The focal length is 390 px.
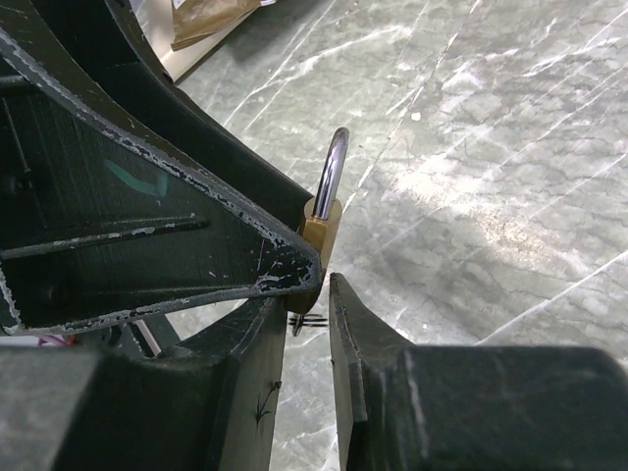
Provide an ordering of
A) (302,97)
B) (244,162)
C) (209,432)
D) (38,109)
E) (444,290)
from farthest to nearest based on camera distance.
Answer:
1. (302,97)
2. (444,290)
3. (244,162)
4. (38,109)
5. (209,432)

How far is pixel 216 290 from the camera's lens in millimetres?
110

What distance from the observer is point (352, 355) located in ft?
0.239

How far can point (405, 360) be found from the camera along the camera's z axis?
0.036 meters

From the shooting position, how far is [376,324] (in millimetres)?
93

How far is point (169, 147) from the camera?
0.328 feet

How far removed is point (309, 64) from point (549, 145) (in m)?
0.205

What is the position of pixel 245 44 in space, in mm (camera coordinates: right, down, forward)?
(-76, -191, 387)

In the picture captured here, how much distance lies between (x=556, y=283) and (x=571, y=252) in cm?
1.7

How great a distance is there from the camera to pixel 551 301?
19.1cm

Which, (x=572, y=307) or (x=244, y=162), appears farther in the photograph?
(x=572, y=307)

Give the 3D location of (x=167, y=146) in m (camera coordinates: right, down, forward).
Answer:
(-0.040, -0.022, 0.099)

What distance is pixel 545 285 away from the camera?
0.636ft

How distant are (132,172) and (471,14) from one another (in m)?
0.249

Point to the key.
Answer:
[297,326]

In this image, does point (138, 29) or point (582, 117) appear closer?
point (138, 29)

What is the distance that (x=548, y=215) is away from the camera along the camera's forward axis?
7.89 inches

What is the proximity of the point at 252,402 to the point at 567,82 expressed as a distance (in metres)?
0.229
